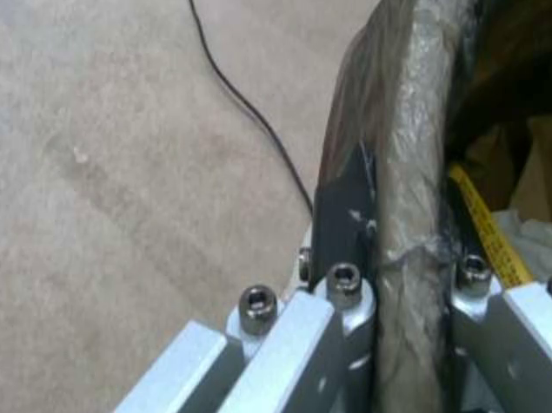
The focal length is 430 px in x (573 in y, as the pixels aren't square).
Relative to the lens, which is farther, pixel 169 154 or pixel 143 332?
pixel 169 154

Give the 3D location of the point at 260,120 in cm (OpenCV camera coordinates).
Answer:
(-2.1, -9.5, 62.6)

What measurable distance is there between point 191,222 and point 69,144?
22.1cm

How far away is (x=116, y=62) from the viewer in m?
0.715

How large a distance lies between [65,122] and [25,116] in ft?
0.218

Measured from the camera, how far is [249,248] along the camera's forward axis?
1.752 ft

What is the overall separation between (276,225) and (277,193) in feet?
0.123

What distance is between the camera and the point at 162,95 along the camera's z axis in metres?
0.669

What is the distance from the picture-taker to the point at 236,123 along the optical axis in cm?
62.9

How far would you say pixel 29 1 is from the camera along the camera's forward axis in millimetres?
816

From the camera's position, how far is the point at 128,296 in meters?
0.525

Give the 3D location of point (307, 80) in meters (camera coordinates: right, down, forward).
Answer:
(0.050, -0.147, 0.653)

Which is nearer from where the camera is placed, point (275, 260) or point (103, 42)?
point (275, 260)

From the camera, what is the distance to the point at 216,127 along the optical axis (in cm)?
62.9

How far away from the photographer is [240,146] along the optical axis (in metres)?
0.607

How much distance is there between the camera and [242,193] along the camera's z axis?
57.1 centimetres

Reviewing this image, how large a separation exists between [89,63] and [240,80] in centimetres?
25.4

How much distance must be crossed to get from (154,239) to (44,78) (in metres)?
0.328

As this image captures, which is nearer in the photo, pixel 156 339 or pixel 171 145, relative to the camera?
pixel 156 339

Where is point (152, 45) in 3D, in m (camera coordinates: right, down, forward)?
(-0.203, -0.202, 0.727)

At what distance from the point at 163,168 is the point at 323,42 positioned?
0.295 meters
